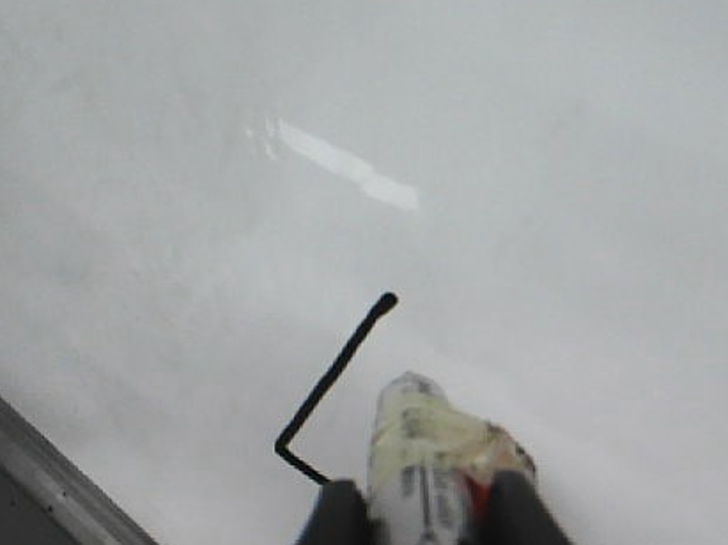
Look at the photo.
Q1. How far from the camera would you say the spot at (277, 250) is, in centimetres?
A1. Maybe 24.8cm.

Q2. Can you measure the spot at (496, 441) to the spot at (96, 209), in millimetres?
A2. About 194mm.

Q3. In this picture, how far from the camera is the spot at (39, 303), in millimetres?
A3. 300mm, roughly.

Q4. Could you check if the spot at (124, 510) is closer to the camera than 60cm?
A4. Yep.

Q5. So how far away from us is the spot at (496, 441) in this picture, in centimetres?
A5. Its depth is about 12.8cm.

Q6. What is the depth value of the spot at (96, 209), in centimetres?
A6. It's about 28.5cm away.

